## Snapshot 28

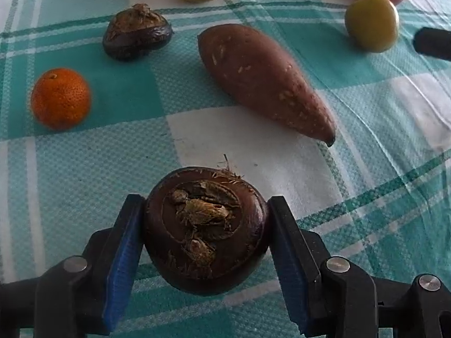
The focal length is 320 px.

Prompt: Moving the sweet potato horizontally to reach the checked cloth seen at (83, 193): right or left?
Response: left

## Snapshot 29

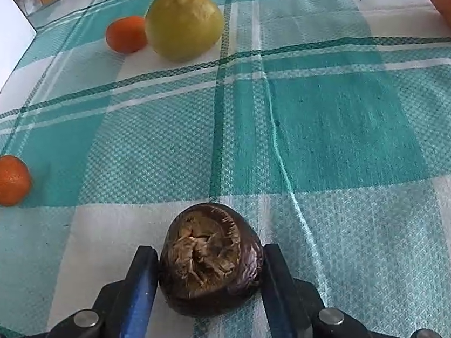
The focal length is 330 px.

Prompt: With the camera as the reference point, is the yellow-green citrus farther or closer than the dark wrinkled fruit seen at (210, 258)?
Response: farther

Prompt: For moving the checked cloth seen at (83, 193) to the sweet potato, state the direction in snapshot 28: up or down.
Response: up

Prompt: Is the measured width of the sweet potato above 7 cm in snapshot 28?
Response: no

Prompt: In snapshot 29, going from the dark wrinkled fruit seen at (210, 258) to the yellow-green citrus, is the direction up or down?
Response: up

